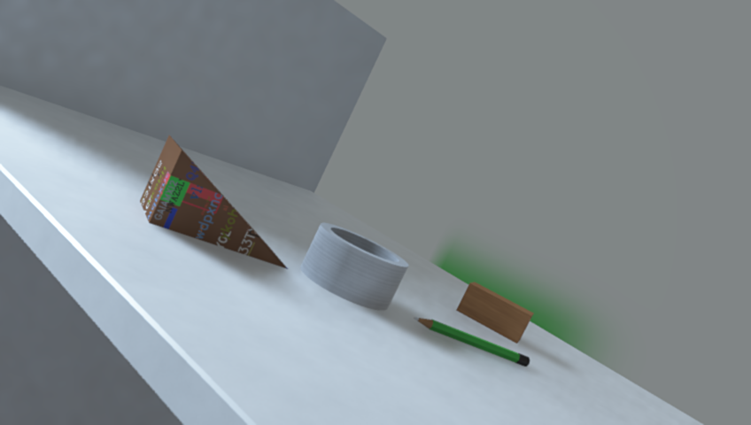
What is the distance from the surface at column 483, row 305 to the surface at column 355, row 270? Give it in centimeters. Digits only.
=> 25.8
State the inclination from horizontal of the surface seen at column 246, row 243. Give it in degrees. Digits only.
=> 90
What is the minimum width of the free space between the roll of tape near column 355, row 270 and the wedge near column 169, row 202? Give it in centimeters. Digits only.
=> 1.8
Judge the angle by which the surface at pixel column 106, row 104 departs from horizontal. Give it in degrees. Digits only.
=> 90
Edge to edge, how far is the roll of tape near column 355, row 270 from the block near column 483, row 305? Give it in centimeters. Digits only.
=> 16.3
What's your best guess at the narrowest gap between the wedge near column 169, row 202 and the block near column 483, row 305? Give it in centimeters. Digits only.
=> 26.9
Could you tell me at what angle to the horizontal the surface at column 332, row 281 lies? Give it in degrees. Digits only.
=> 90
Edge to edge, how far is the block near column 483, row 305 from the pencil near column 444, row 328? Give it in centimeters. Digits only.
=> 9.7
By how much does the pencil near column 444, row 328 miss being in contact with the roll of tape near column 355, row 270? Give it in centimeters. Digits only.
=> 2.7
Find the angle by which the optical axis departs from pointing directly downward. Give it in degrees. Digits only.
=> 85
